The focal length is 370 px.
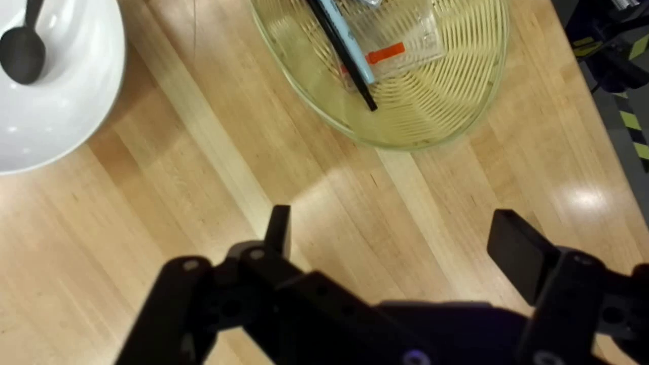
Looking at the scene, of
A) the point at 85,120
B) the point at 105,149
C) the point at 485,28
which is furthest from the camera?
the point at 105,149

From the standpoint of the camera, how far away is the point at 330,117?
0.869ft

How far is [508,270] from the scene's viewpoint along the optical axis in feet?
0.486

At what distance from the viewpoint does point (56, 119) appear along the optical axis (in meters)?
0.284

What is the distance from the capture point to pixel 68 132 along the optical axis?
0.265m

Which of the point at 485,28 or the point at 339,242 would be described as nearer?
the point at 485,28

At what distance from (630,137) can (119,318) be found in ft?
5.989

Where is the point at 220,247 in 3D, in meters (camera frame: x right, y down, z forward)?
(-0.095, 0.058, 0.338)

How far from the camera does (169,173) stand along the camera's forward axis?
0.323 meters

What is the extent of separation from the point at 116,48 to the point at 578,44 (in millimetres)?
602

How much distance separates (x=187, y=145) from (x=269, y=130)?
7.2 centimetres

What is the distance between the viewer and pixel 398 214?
1.145ft

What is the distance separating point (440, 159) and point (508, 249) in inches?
8.11

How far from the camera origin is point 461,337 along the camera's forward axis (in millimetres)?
87

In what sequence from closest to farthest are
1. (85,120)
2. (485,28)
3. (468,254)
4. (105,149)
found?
(85,120) < (485,28) < (105,149) < (468,254)

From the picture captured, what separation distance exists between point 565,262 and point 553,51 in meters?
0.297

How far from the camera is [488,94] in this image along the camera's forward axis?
27.5cm

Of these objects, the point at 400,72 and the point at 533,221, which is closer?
the point at 400,72

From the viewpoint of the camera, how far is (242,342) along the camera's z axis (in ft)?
1.160

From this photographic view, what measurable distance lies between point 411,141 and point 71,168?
0.283 meters

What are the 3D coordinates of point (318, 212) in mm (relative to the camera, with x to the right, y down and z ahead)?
(-7, 27, 341)

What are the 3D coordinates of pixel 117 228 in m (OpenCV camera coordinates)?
(-0.183, 0.040, 0.326)
